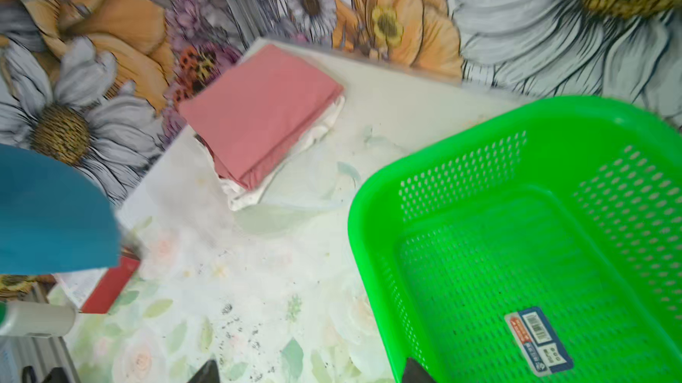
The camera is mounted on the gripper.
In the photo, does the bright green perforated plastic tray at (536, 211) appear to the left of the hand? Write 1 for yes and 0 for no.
0
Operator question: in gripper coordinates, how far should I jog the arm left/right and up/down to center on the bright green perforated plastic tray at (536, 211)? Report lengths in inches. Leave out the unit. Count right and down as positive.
(10.2, 1.3)
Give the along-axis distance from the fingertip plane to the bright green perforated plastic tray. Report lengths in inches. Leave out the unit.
8.3
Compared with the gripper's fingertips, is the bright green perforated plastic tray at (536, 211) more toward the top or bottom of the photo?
top
